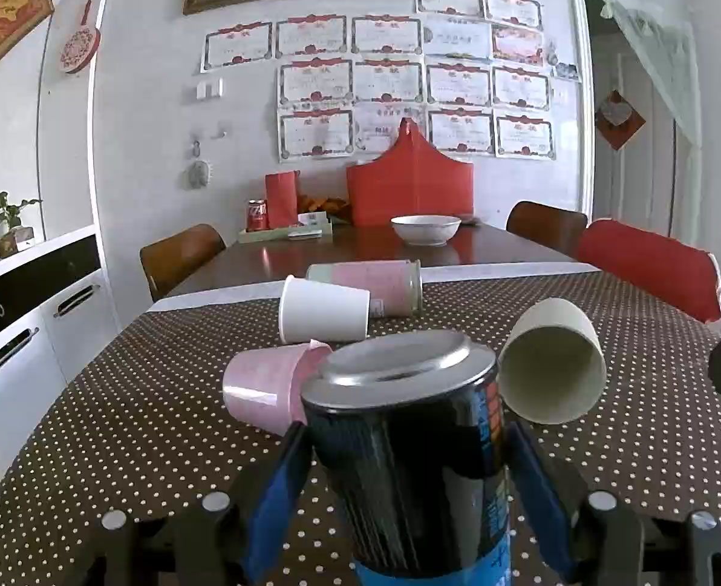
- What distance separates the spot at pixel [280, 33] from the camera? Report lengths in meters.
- 1.155 m.
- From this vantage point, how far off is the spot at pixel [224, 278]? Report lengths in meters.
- 0.710 m.
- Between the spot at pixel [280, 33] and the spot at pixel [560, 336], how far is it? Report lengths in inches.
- 57.3 in.
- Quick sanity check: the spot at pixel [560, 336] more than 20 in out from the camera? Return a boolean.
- False
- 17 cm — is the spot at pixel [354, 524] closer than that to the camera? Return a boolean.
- True
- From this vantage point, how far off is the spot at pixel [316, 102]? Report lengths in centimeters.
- 125.9 cm.
